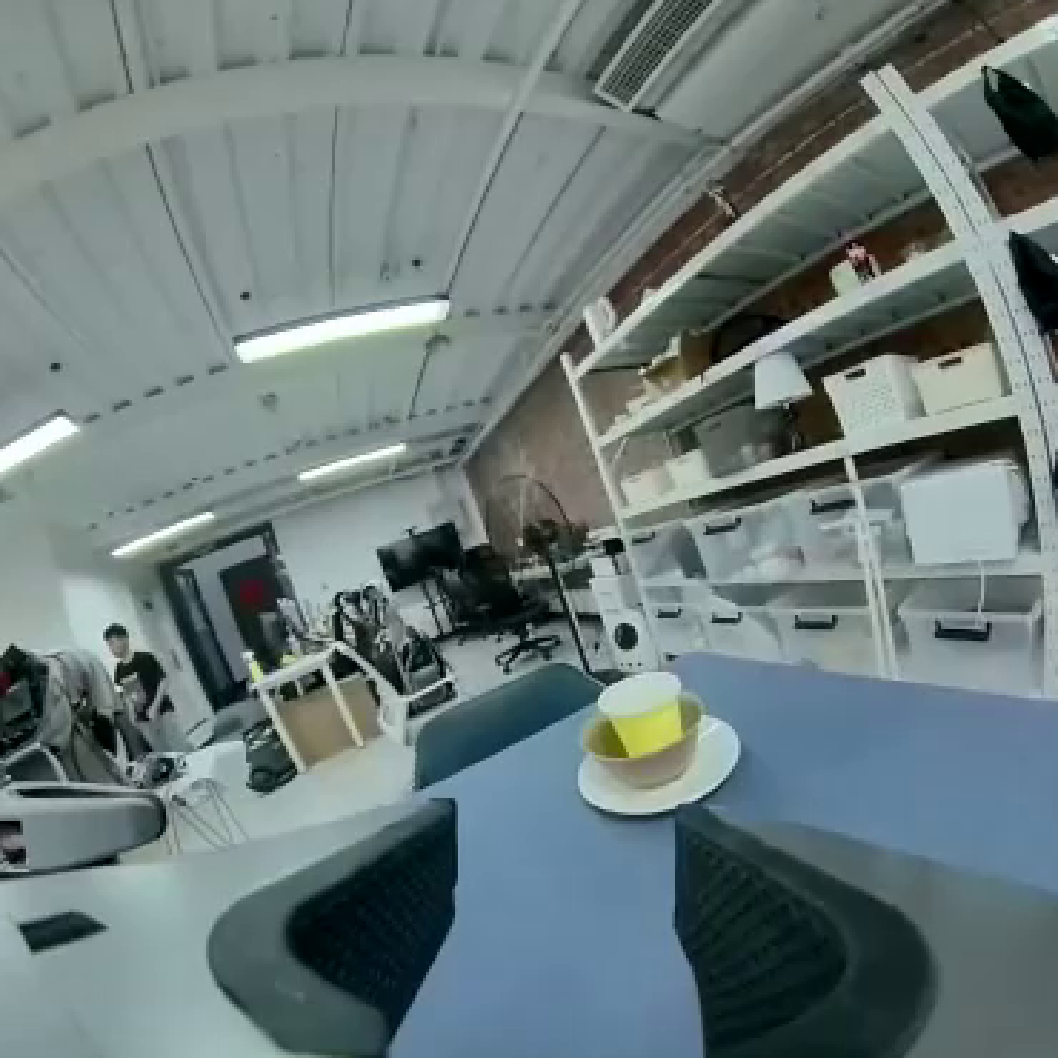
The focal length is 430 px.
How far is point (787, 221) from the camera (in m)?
1.148
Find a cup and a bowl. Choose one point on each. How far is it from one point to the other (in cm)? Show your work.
Cup: pixel (641, 710), depth: about 35.8 cm
Bowl: pixel (641, 773), depth: about 34.0 cm
Difference in the image plane: about 4.9 cm
Depth difference = 35.8 - 34.0 = 1.8 cm
Distance = sqrt(difference in the image plane^2 + depth difference^2) = sqrt(4.9^2 + 1.8^2) = 5.2 cm
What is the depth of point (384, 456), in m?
4.930
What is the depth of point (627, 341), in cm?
197.2
